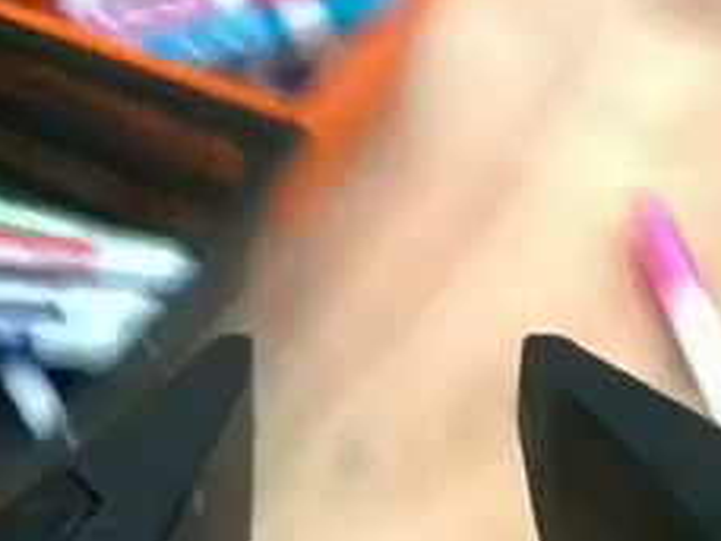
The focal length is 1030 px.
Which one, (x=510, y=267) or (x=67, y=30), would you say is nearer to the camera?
(x=67, y=30)

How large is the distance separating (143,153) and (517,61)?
5.96 inches

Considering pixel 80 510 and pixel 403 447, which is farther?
pixel 403 447

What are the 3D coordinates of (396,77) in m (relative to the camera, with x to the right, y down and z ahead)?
(0.012, -0.064, 0.338)

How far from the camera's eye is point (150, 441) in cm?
7.9

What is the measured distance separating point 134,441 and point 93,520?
0.49 inches

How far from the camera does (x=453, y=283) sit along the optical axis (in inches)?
11.31

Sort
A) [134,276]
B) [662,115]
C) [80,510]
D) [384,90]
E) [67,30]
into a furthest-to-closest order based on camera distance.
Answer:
1. [662,115]
2. [384,90]
3. [67,30]
4. [134,276]
5. [80,510]

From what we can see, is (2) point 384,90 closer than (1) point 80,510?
No

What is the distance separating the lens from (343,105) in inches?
10.51

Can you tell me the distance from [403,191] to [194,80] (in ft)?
0.276

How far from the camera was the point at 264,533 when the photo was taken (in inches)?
9.12

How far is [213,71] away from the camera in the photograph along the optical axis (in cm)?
30.6

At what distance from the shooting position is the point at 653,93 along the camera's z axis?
0.354m

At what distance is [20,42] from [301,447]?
13.2 centimetres

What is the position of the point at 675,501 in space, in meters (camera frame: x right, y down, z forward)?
(0.022, 0.016, 0.074)

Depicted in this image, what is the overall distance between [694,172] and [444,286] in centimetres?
9.7

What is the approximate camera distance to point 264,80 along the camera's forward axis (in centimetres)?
30.7

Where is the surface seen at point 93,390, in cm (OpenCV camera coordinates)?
(-5.2, 2.3, 19.6)

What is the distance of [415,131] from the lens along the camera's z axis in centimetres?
33.3

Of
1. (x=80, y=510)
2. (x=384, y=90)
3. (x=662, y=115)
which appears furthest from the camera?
(x=662, y=115)

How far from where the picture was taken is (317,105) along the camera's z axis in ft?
0.817

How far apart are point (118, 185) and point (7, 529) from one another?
0.736 ft
